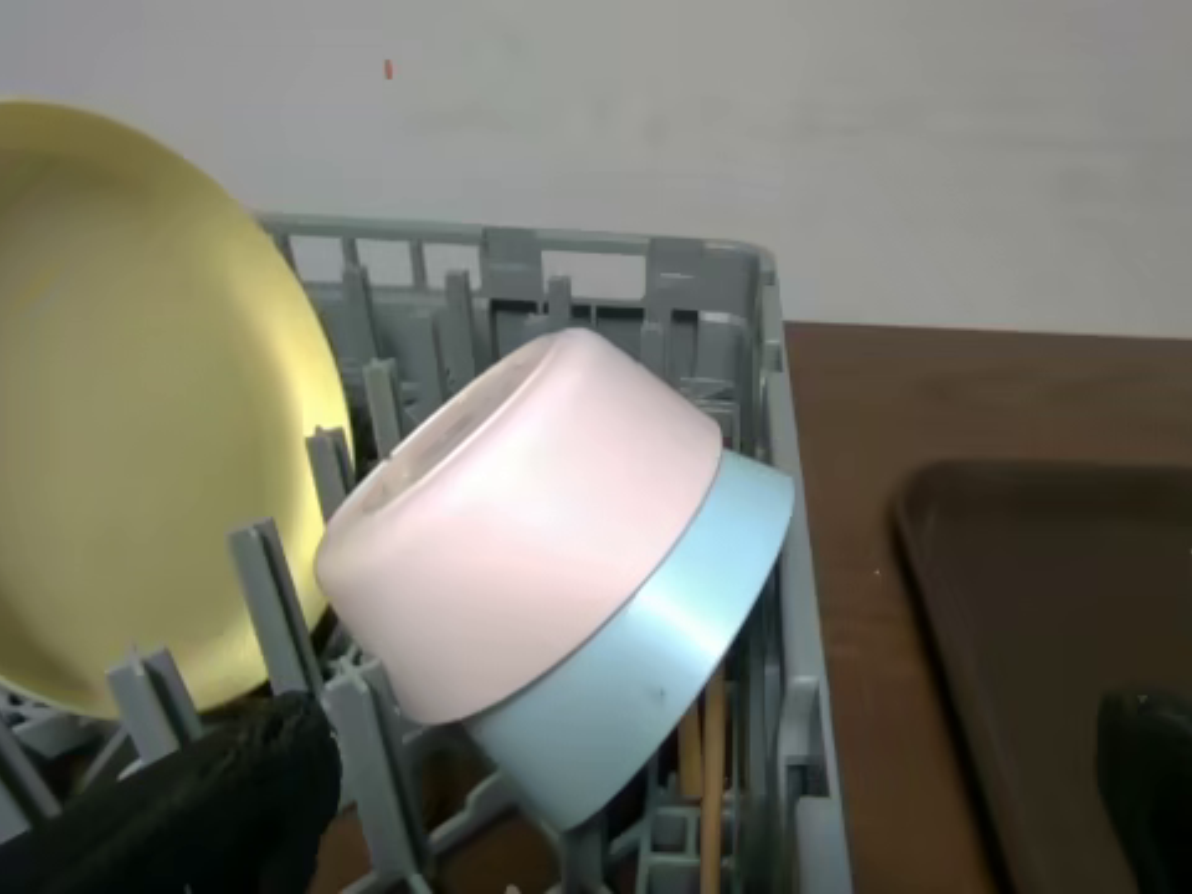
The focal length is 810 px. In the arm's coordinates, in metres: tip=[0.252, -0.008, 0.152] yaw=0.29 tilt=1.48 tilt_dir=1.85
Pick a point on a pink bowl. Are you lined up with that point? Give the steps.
Pink bowl: pixel (522, 537)
Going straight down, the gripper lands: below the image
Offset right in the image ≈ -0.038 m
Offset up in the image ≈ 0.080 m
Image right, in the arm's axes = (cos(yaw), sin(yaw)) = (cos(0.29), sin(0.29)) = (0.958, 0.286)
Image up, in the arm's axes = (-sin(yaw), cos(yaw)) = (-0.286, 0.958)
Move = offset right × image right + offset up × image up = -0.038 × (0.958, 0.286) + 0.080 × (-0.286, 0.958) = (-0.059, 0.066) m
Goal = tip + move = (0.252, -0.008) + (-0.059, 0.066) = (0.193, 0.058) m
Distance to move = √((-0.059)² + 0.066²) = 0.089 m
Lined up (within 0.02 m)? 0.089 ≥ 0.02, so no
